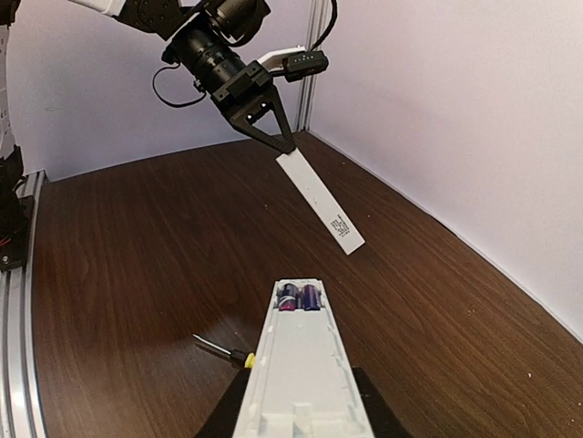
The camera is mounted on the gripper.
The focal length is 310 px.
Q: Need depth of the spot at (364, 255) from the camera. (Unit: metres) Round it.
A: 0.47 metres
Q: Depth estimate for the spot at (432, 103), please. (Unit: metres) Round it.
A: 0.56 metres
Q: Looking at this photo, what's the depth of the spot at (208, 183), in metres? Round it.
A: 0.58 metres
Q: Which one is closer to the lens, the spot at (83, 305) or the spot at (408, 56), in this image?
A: the spot at (83, 305)
